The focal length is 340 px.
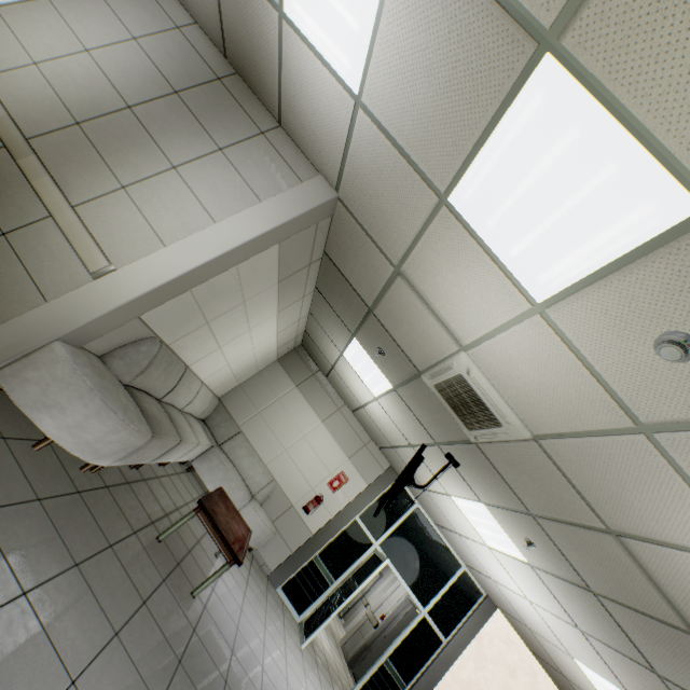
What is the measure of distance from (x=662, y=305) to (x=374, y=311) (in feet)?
9.22

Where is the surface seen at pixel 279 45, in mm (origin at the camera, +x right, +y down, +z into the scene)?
(-560, -2568, 2961)

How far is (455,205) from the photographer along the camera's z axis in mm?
2400

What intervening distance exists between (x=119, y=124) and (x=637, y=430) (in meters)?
4.97

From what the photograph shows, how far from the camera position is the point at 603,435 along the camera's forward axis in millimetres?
2498

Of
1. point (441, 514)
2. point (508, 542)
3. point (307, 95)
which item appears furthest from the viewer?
point (441, 514)

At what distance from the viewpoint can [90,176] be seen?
3.07 metres

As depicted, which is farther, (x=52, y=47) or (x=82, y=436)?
(x=52, y=47)

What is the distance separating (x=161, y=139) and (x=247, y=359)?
385 centimetres

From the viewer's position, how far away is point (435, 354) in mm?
3689

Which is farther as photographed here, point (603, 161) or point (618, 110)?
point (603, 161)

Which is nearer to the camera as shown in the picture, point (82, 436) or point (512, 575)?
point (82, 436)

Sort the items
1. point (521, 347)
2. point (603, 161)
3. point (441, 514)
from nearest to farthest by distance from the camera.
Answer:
point (603, 161), point (521, 347), point (441, 514)

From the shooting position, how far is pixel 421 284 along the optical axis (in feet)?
10.5

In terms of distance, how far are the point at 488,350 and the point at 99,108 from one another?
4.28m

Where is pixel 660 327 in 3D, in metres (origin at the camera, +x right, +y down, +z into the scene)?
(1.64, -0.09, 1.79)

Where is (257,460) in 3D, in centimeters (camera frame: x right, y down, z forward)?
(-181, 239, 711)

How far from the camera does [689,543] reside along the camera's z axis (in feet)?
7.89

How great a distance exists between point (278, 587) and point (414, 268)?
265 inches

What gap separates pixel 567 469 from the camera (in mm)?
3004

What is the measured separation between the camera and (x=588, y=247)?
73.2 inches

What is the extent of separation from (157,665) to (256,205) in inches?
143

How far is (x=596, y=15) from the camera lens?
4.45 feet
